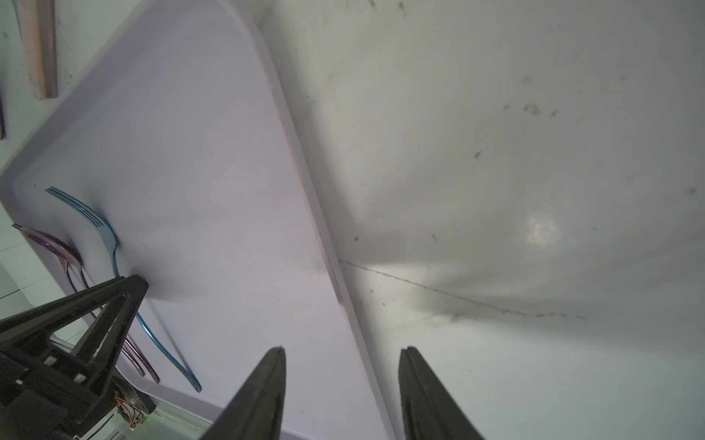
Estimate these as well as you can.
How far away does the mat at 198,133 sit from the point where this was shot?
About 115 mm.
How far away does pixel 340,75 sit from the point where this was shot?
About 84 mm.
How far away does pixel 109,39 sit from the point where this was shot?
About 118 mm.
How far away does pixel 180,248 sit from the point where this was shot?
About 159 mm.
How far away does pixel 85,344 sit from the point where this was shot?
About 178 mm.
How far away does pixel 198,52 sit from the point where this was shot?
About 99 mm.
